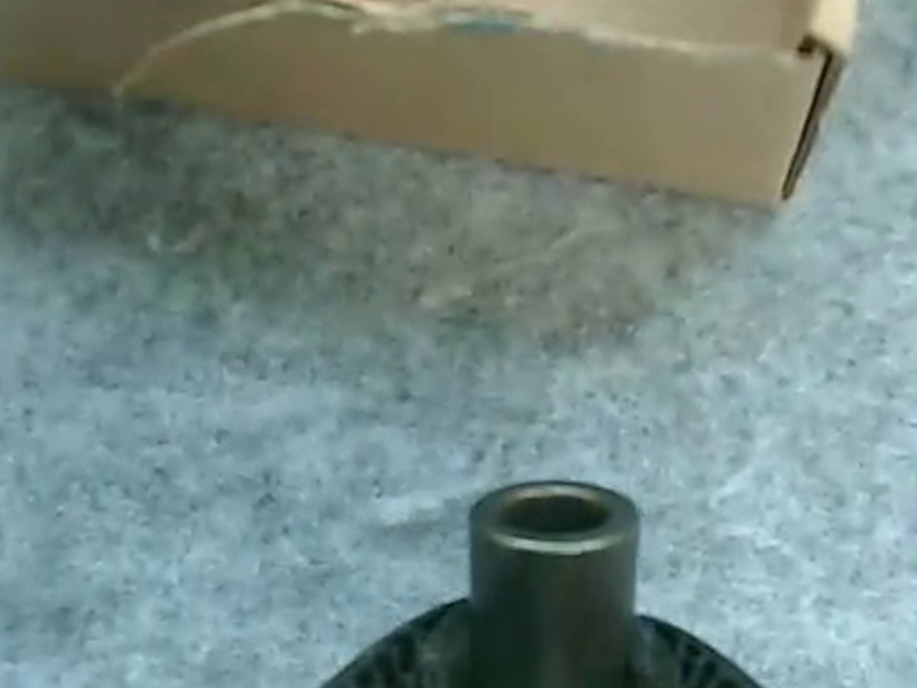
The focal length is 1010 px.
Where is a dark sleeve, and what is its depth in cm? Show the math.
Location: (548, 637)
Endpoints: (470, 652), (637, 653)
Apparent size = sqrt((637 - 470)**2 + (653 - 652)**2) = 167 px
True size ~ 1.9 cm
Distance = focal length * true size / apparent size = 1010 * 1.9 / 167 = 11.5 cm
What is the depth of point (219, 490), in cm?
16.7
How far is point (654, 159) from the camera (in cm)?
15.4
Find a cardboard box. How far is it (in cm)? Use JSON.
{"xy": [535, 95], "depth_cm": 13.7}
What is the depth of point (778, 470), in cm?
16.1
